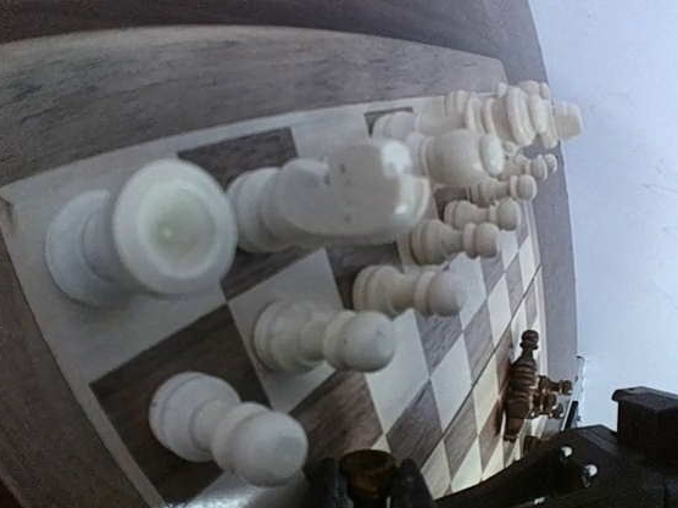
camera to the surface at (222, 284) distance pls
=> 7.6cm
camera to the surface at (582, 38) distance pls
=> 49.8cm
camera to the surface at (456, 207) distance pls
=> 14.6cm
camera to the surface at (648, 126) distance pls
=> 48.0cm
camera to the surface at (634, 398) distance pls
=> 11.7cm
camera to the surface at (349, 361) distance pls
=> 6.9cm
Say the depth of the surface at (654, 272).
=> 53.5cm
How far off is the surface at (648, 126) from the surface at (654, 272)?
=> 23.8cm
